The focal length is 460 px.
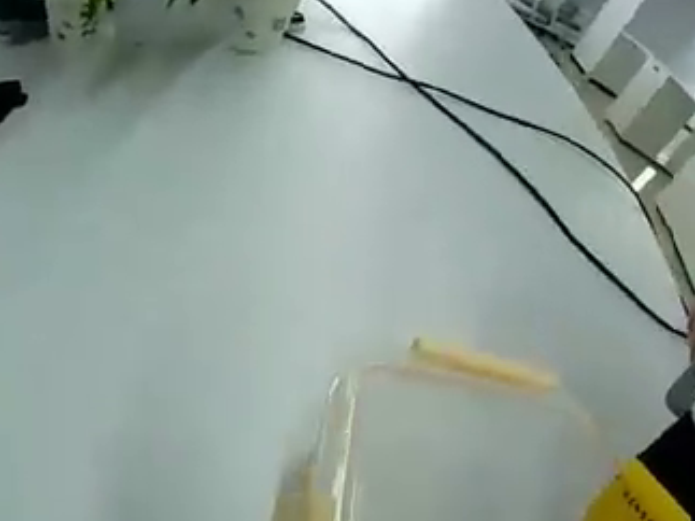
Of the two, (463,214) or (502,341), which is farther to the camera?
(463,214)

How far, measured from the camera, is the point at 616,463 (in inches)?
8.87

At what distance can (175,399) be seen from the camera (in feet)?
0.611

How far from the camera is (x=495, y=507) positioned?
0.189 meters

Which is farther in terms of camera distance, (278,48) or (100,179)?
(278,48)

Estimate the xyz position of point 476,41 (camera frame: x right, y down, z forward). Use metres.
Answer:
(0.198, -0.379, 0.681)

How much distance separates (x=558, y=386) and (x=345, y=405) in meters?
0.141

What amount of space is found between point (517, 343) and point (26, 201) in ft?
1.072

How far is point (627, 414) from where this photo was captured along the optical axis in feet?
0.836

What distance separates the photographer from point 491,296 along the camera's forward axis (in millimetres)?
285

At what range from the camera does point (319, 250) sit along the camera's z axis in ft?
0.876

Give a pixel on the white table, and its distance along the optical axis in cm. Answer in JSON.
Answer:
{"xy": [97, 321], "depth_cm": 20.1}

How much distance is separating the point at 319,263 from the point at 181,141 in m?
0.144

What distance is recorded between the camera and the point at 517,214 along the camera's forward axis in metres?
0.359

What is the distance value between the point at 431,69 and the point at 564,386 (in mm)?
412

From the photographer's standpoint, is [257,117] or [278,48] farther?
[278,48]

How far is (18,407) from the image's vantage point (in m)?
0.161

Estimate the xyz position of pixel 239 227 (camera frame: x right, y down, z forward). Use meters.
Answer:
(-0.063, -0.021, 0.264)
